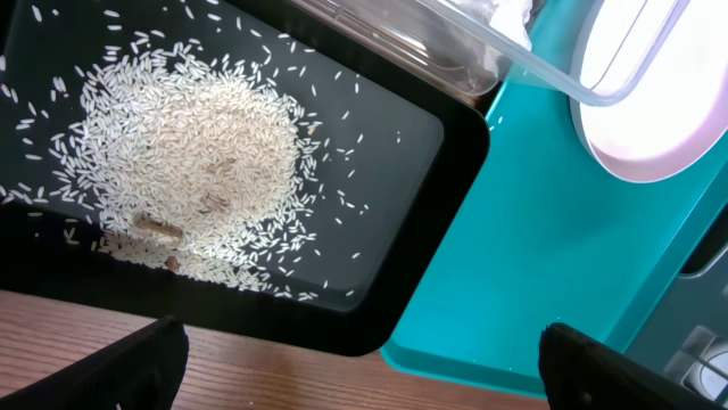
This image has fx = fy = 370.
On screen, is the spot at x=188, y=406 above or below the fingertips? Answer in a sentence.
The spot at x=188, y=406 appears below the fingertips in the image.
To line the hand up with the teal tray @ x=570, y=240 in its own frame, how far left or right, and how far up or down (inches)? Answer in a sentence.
It's 7.5 in right and 4.2 in down.
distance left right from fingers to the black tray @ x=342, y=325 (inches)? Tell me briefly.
0.7 in left.
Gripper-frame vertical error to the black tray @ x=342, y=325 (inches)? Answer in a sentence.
Go 5.4 in down.
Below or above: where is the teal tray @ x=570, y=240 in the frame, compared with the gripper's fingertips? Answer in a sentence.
The teal tray @ x=570, y=240 appears above the gripper's fingertips in the frame.
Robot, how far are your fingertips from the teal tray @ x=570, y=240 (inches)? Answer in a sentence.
I estimate 12.3 in.
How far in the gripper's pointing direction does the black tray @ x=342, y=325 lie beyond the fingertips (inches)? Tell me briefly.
5.7 in more.
